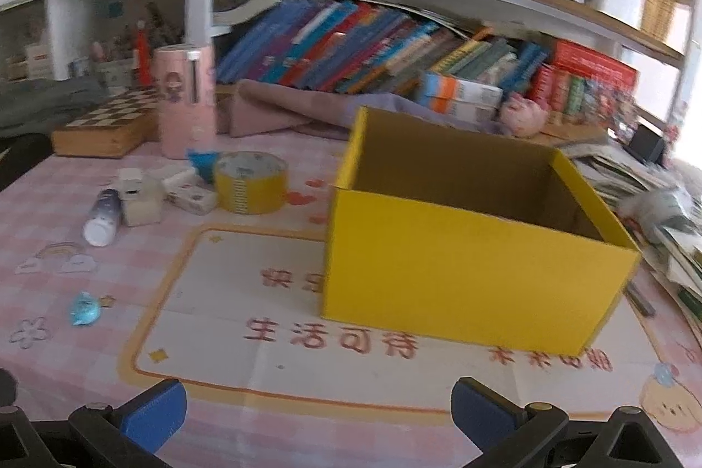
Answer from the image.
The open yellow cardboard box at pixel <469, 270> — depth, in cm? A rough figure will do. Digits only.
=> 27
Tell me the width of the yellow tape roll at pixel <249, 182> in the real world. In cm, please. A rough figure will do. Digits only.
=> 8
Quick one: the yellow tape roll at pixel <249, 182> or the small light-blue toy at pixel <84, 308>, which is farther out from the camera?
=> yellow tape roll
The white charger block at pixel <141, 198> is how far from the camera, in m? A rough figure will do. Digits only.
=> 0.41
